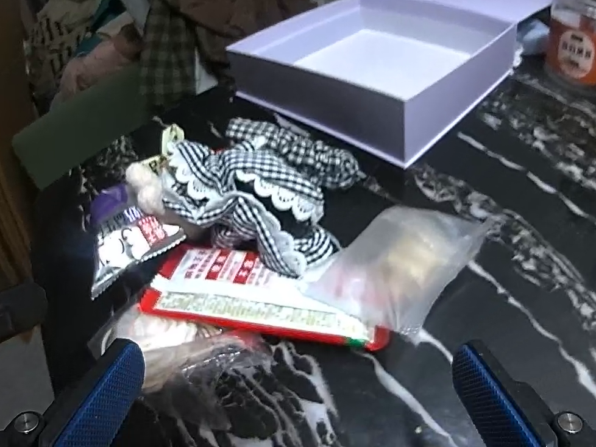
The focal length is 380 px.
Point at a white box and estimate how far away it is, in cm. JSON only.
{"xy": [385, 66], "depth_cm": 37.8}
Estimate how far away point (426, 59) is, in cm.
37.6
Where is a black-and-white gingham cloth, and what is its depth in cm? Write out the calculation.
Location: (334, 168)
Opposite edges: (227, 130), (361, 178)
Apparent size = sqrt((361 - 227)^2 + (178 - 130)^2) = 142 px
True size: about 10.0 cm
Distance from the camera = focal length * true size / apparent size = 380 * 10.0 / 142 = 26.8 cm
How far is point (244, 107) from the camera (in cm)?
37.2
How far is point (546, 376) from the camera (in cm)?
15.3
